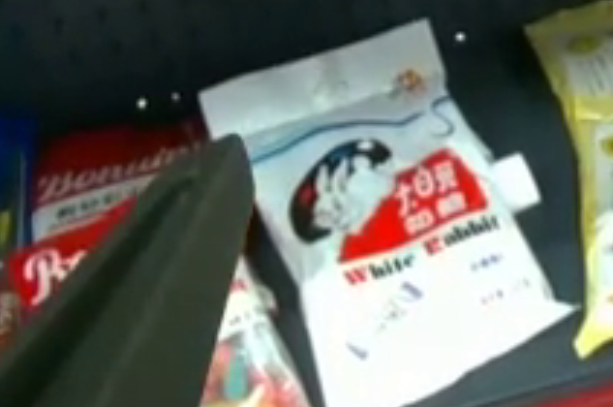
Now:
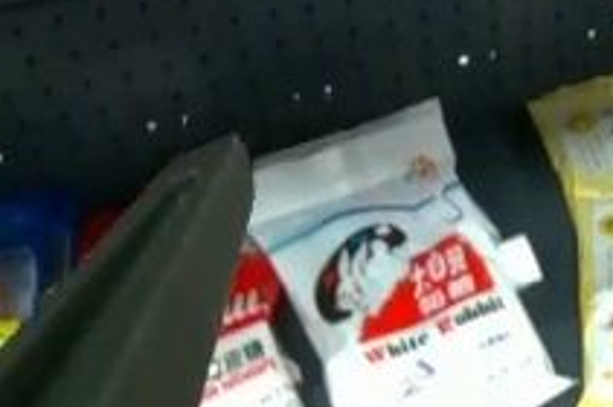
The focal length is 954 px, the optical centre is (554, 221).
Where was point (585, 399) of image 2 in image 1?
[587, 326]
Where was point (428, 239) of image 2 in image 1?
[415, 155]
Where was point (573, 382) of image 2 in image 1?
[574, 308]
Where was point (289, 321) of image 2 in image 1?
[261, 242]
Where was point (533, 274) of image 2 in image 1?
[530, 196]
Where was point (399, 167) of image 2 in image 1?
[385, 82]
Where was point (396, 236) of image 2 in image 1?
[380, 152]
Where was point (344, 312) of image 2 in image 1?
[322, 231]
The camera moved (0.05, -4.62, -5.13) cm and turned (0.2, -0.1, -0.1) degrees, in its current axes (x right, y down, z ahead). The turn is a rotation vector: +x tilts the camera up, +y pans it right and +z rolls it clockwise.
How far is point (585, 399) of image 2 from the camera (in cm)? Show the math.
Match in image 1: (587, 326)
Lens distortion: small
Without the rotation = (587, 326) rotated by (-0.2, 0.1, 0.1) degrees = (588, 329)
Disparity in y = 329 - 399 = -70 px
Pixels from centre = 329 - 221 = 108 px
Depth = (focal length * move down - pixels from centre * move ahead) / disparity = (954 * (-4.62) - 108 * (-5.13)) / (-70) = (-4407.48 - (-554.04)) / (-70) = -3853.44 / (-70) = 55.0 cm
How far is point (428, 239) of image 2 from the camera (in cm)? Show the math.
Match in image 1: (415, 155)
Lens distortion: small
Without the rotation = (415, 155) rotated by (-0.2, 0.1, 0.1) degrees = (417, 158)
Disparity in y = 158 - 239 = -81 px
Pixels from centre = 158 - 221 = -63 px
Depth = (focal length * move down - pixels from centre * move ahead) / disparity = (954 * (-4.62) - (-63) * (-5.13)) / (-81) = (-4407.48 - 323.19) / (-81) = -4730.67 / (-81) = 58.4 cm
